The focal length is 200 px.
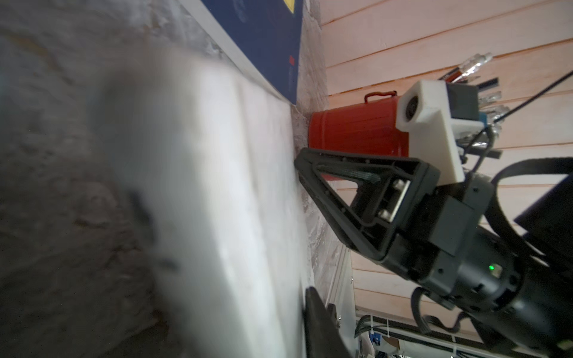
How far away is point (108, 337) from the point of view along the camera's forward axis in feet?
0.22

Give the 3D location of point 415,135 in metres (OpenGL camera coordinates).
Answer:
(0.117, 0.039, -0.174)

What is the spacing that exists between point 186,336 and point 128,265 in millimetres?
37

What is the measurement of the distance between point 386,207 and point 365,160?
0.113 feet

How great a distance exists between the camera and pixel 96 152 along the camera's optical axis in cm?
6.4

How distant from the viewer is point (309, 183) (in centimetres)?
15.4

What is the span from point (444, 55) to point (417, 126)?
28.5 cm

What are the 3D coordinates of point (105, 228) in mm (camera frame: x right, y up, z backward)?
(-57, -14, -65)

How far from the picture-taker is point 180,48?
89mm

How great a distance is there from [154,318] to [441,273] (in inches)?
5.50

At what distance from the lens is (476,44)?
0.32m

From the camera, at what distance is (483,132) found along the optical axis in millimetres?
170

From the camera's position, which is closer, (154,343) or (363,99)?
(154,343)

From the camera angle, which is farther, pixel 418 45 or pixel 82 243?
pixel 418 45

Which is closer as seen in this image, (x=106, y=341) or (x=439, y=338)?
(x=106, y=341)

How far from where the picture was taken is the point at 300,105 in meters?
0.23

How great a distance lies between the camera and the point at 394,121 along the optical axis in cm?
20.8
